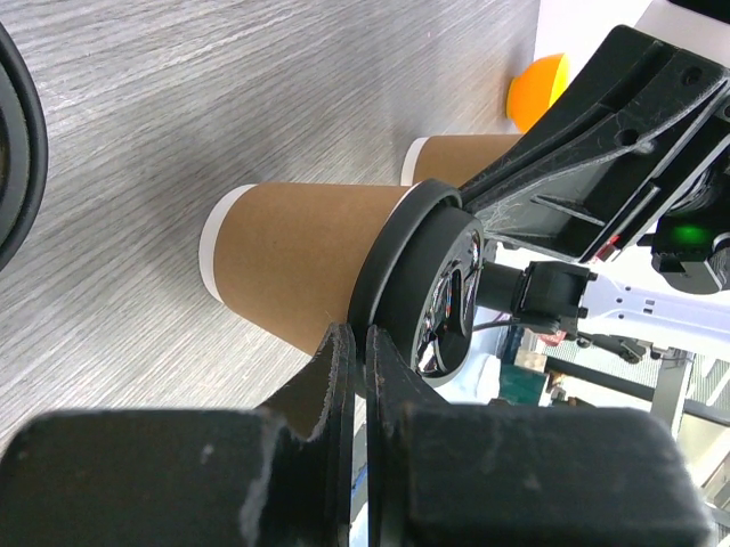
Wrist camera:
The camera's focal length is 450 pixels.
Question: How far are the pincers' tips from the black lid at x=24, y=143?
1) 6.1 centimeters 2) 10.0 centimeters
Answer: 2)

